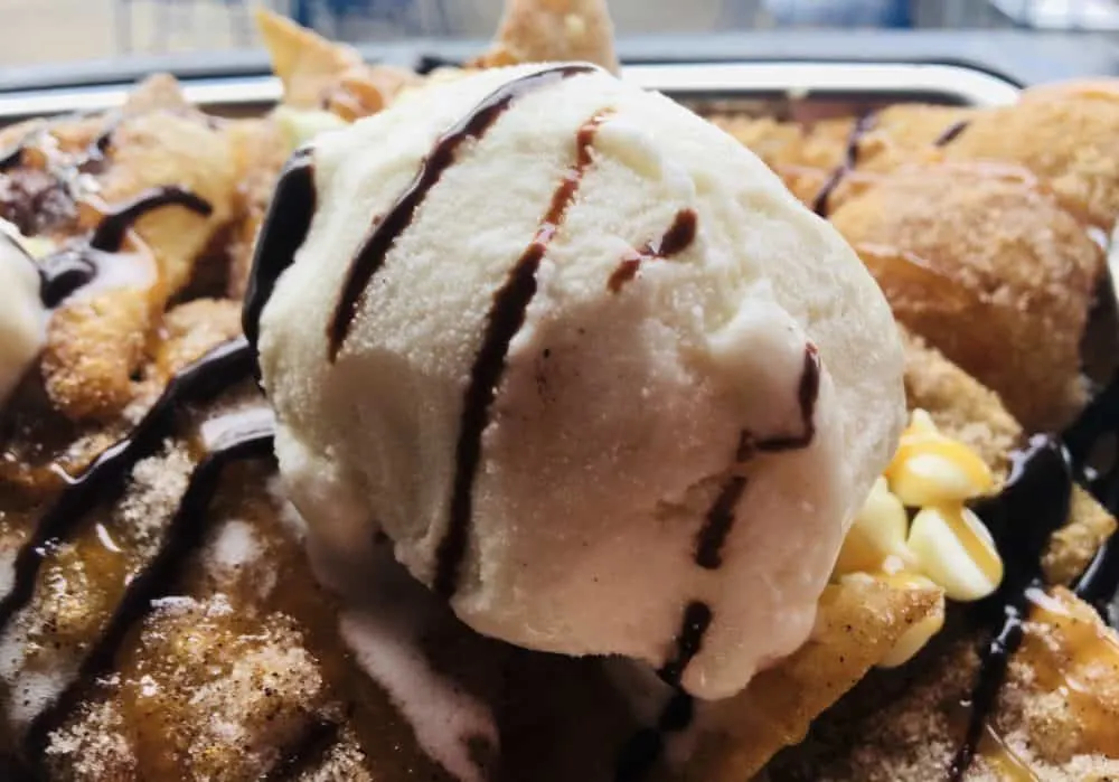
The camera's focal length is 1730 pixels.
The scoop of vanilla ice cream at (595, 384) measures 58 millimetres across.
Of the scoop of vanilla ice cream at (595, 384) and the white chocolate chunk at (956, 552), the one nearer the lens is the scoop of vanilla ice cream.
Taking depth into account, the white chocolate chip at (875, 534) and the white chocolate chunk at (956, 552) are 10 millimetres apart.
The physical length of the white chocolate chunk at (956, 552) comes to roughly 11 millimetres.
